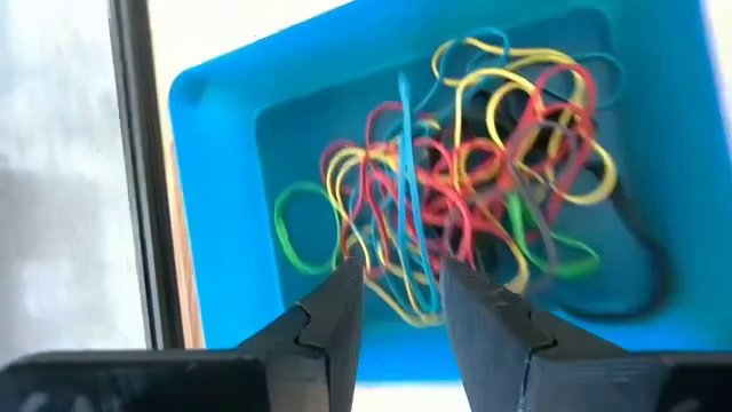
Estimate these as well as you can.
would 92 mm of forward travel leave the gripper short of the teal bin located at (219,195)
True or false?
True
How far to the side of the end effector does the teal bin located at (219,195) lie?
Left by 10.9 cm
